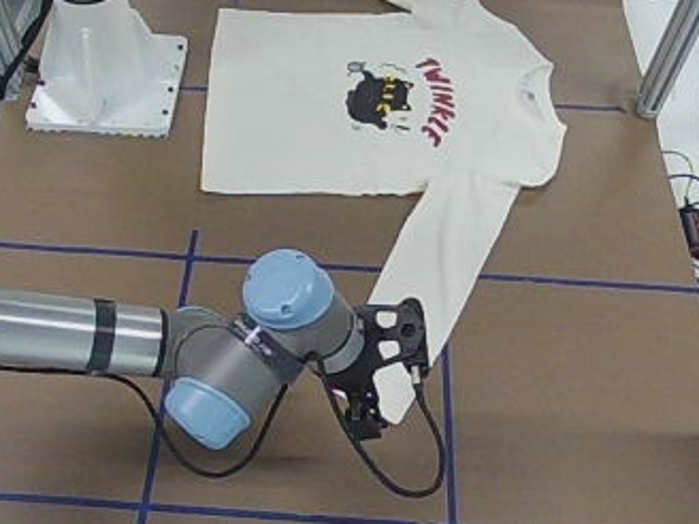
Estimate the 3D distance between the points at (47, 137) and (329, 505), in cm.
82.8
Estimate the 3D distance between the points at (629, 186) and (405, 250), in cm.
42.0
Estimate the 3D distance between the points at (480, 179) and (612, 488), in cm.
54.8
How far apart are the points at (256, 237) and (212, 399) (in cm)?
59.5
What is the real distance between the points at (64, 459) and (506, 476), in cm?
59.0
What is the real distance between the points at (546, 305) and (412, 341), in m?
0.466
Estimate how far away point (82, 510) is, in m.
1.020
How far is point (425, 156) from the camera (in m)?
1.377
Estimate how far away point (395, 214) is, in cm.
130.9
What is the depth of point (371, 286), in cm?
122.2
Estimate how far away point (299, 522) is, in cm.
100.9
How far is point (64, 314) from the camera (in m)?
0.787
